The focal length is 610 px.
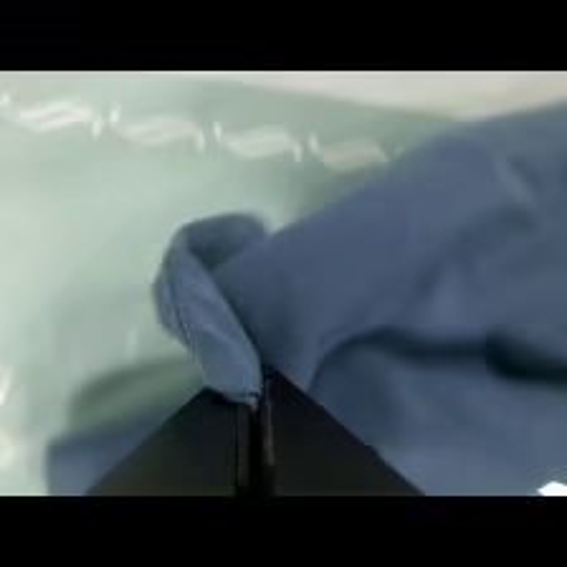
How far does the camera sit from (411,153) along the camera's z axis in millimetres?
238

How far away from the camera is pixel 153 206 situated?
22.1 centimetres

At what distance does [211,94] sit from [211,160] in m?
0.023

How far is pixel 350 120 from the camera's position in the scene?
0.754 feet

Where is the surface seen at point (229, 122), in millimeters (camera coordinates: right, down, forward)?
(-13, -62, 221)

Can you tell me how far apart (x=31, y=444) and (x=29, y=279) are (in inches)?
2.56

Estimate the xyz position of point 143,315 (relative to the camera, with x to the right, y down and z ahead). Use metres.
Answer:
(-0.046, 0.008, 0.229)

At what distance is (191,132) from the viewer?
21.9 cm

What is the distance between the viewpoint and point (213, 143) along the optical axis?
0.221 m

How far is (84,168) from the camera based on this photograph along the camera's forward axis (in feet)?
0.700

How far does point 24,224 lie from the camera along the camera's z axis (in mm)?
213

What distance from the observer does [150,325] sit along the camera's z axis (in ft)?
0.758

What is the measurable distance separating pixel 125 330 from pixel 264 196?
0.239 ft

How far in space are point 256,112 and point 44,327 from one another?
0.362 ft

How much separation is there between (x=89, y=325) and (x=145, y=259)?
0.032m

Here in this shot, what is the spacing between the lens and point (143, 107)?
21.4cm

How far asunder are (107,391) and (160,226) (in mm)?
67

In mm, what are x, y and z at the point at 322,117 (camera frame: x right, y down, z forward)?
(22, -66, 227)
